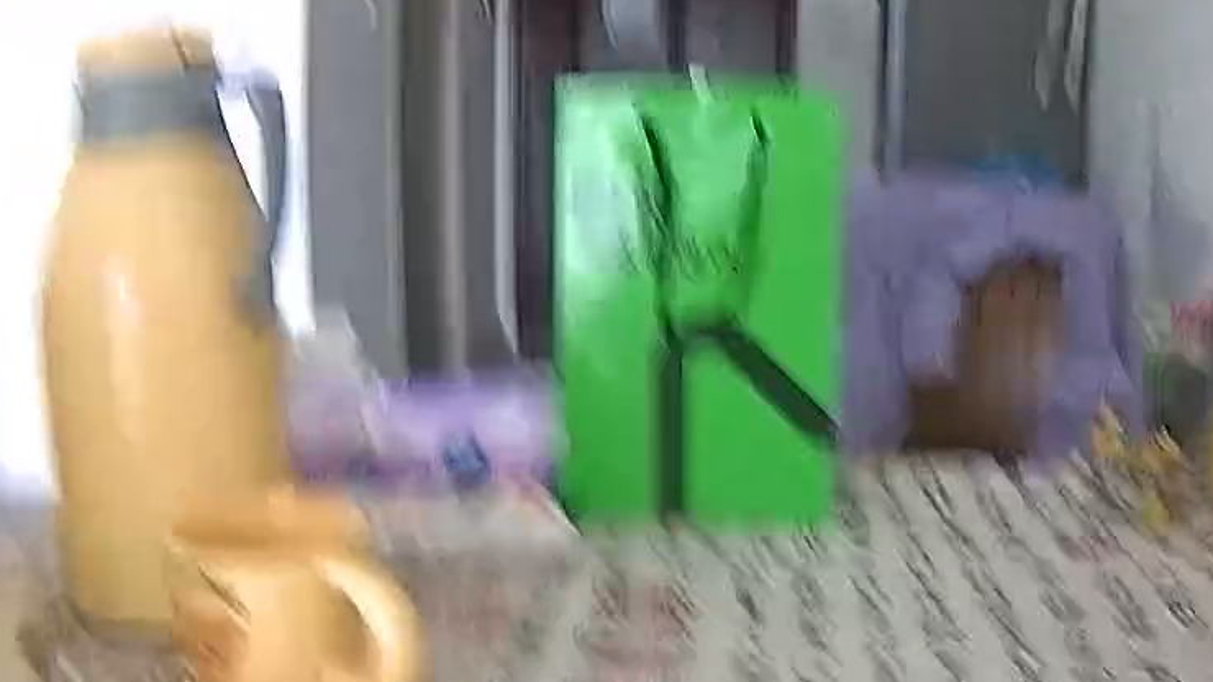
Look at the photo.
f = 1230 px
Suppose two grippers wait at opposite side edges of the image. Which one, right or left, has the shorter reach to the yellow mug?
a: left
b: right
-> a
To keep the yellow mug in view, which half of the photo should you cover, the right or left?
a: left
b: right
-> b
